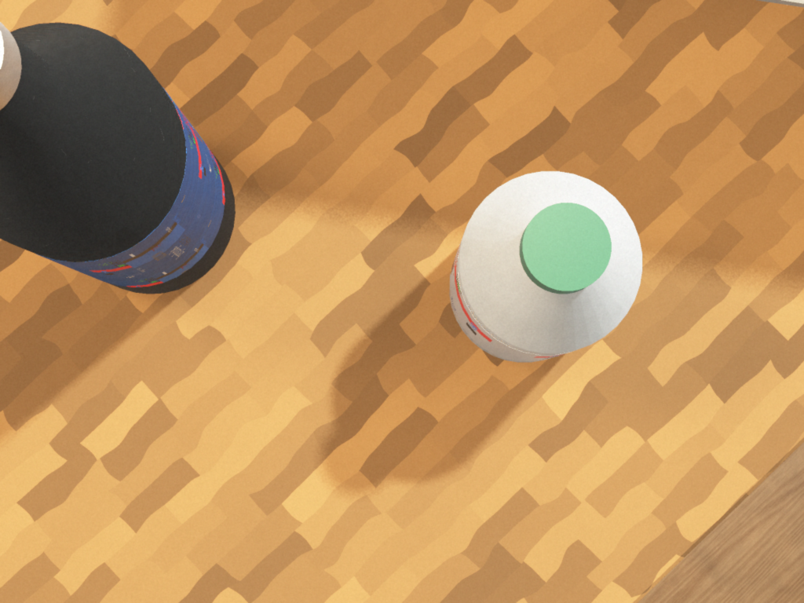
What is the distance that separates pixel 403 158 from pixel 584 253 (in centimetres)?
19.4

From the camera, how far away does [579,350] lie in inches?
25.79

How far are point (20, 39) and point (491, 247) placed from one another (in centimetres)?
17.8

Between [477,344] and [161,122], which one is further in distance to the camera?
[477,344]

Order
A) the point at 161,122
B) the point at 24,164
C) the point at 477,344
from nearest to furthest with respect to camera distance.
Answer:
the point at 24,164 < the point at 161,122 < the point at 477,344

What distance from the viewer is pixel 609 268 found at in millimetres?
512

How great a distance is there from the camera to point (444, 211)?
2.164 ft

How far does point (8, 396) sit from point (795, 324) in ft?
1.18

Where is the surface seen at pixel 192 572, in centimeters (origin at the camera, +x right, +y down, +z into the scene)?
(-9.4, 12.2, 64.8)

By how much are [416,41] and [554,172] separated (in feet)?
0.51

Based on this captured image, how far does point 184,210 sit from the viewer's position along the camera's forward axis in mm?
532

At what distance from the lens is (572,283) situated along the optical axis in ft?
1.59

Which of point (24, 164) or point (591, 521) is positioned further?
point (591, 521)

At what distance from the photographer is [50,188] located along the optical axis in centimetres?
43.9

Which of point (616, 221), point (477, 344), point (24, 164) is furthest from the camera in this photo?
point (477, 344)

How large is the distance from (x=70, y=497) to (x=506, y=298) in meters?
0.25

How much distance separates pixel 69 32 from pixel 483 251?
0.16 meters

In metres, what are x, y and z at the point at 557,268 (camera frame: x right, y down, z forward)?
(0.052, -0.011, 0.484)

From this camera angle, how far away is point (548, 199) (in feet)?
1.70

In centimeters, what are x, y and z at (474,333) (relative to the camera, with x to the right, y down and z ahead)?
(3.0, 1.3, 60.5)

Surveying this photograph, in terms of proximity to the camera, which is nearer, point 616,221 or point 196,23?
point 616,221

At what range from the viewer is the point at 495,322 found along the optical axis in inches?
20.88

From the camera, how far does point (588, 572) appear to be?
64.8cm
